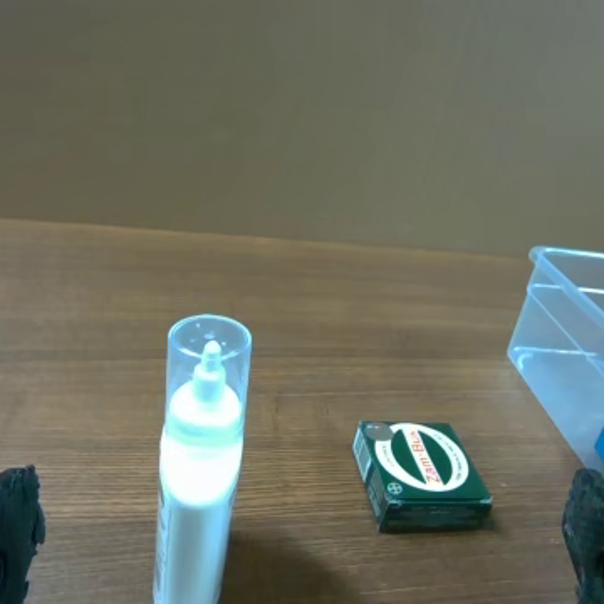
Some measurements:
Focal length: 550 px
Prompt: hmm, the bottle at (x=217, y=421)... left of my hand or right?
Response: left

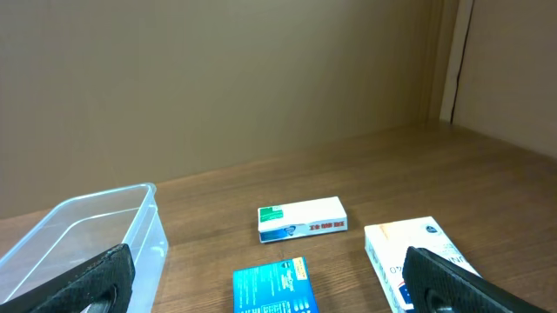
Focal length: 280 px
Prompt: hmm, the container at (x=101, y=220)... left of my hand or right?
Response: left

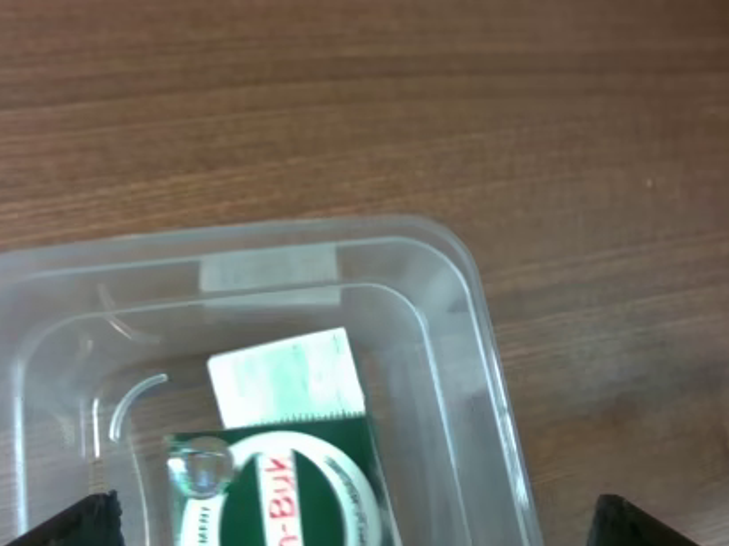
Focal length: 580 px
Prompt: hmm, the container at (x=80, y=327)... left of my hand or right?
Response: left

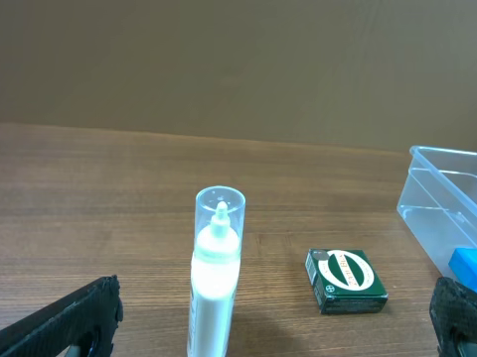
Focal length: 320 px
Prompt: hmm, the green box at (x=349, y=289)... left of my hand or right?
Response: right

